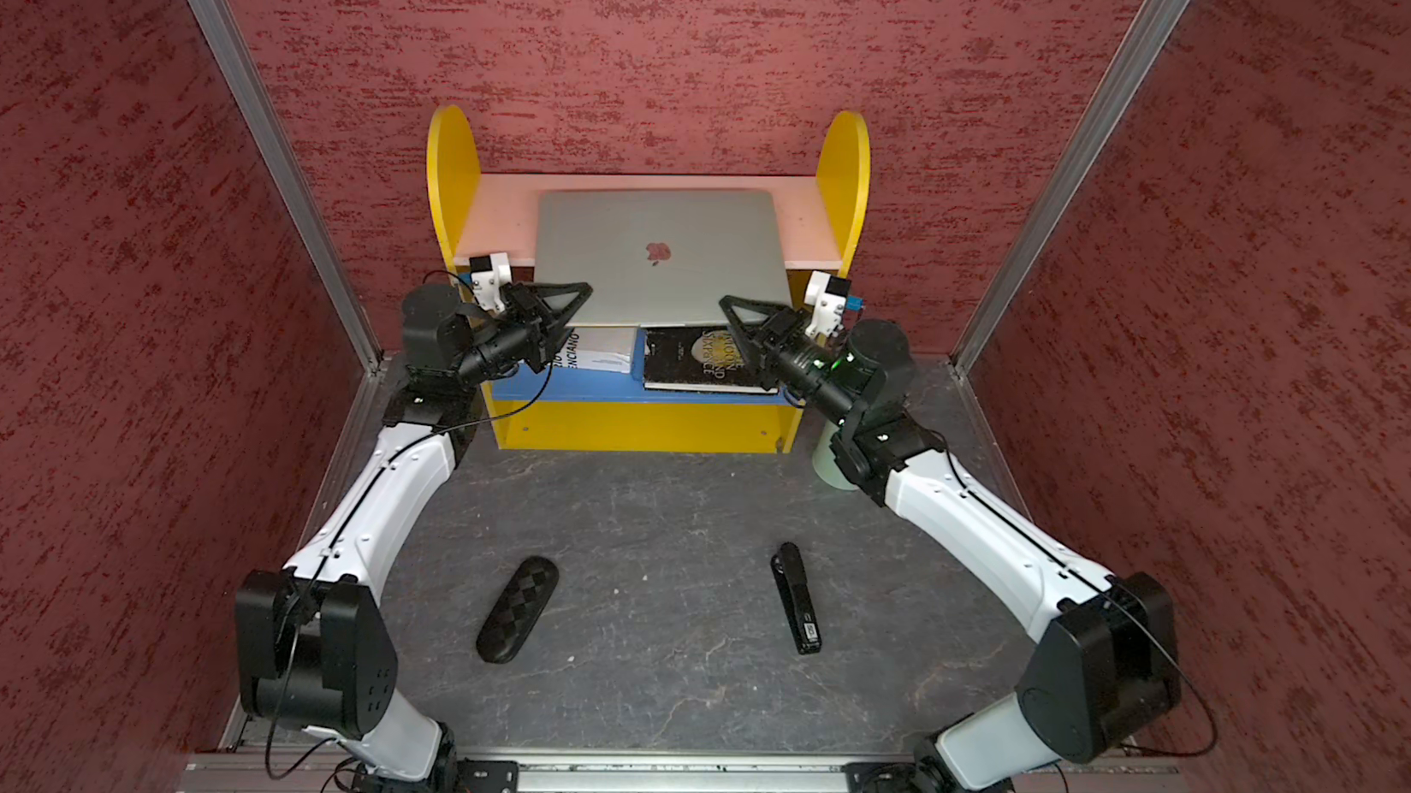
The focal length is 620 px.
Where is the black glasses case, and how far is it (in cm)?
(522, 603), 87.5 cm
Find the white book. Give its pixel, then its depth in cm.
(592, 359), 99.8 cm
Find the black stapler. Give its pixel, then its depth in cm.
(788, 562), 90.1 cm
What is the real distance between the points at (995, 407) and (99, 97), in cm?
138.9
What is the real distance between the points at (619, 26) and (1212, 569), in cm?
98.4
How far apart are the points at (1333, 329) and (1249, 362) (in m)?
0.084
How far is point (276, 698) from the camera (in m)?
0.452
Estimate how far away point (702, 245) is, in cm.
78.4
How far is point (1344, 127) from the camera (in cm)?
59.5
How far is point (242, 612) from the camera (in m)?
0.439
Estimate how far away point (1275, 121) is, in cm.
66.1
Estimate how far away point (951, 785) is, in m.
0.652
